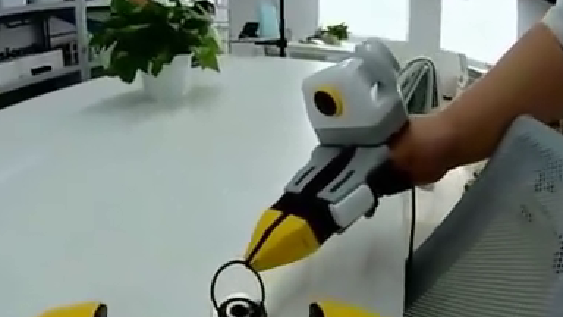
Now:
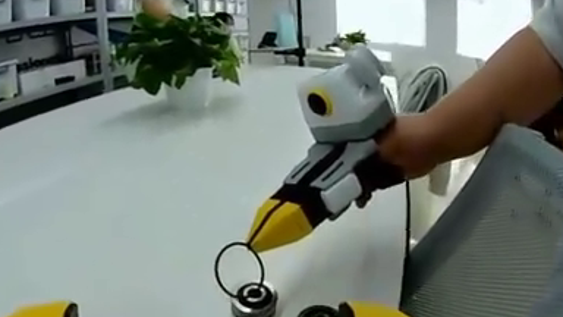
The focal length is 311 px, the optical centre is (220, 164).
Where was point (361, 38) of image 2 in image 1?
[343, 31]
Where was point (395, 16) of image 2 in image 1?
[377, 10]
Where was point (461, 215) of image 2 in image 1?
[468, 216]
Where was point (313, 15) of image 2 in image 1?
[295, 7]
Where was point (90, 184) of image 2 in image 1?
[56, 179]
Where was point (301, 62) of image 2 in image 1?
[282, 53]
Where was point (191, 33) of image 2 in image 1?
[169, 18]
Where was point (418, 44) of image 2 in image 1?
[400, 39]
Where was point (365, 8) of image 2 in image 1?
[348, 1]
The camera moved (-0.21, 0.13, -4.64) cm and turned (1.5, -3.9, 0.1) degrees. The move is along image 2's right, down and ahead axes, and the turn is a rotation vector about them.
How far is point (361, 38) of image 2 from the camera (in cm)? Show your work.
In image 1: (343, 31)
Lens distortion: too large to triangulate
Depth ≈ 359.1 cm
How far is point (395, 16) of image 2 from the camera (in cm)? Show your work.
In image 1: (377, 10)
Lens distortion: too large to triangulate
Depth ≈ 421.2 cm
